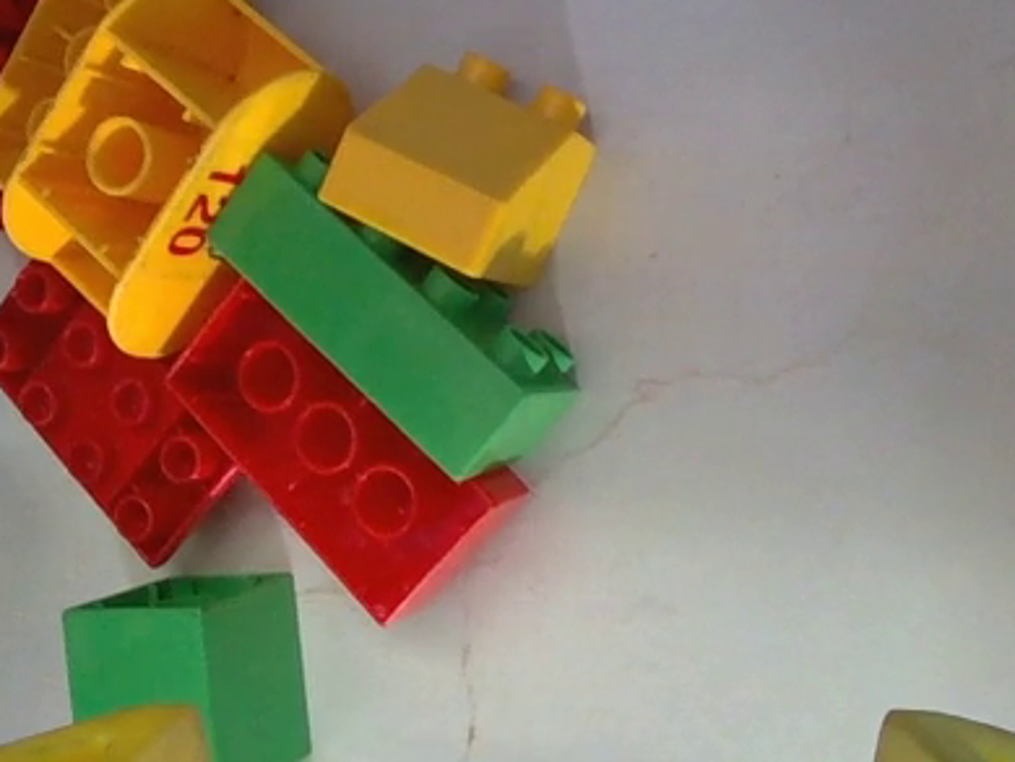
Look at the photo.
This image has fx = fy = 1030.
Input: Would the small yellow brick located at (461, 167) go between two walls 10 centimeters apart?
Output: Yes.
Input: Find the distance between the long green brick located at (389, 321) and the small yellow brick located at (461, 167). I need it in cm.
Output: 2.8 centimeters.
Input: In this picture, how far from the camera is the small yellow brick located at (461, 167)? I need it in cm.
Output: 16.5 centimeters.
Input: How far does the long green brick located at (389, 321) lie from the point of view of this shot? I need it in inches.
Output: 6.6 inches.
